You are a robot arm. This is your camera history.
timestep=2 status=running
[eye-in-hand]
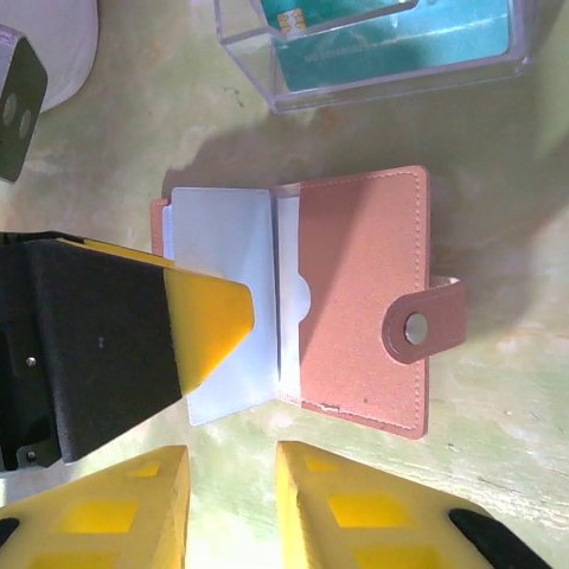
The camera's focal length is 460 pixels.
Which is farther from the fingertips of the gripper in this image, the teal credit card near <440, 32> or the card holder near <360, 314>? teal credit card
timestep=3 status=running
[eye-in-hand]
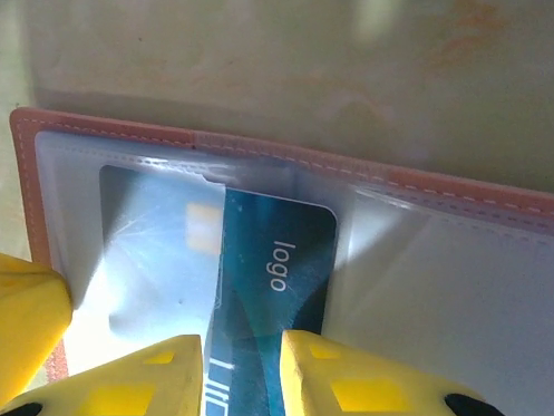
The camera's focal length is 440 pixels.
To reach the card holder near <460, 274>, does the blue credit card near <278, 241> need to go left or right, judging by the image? right
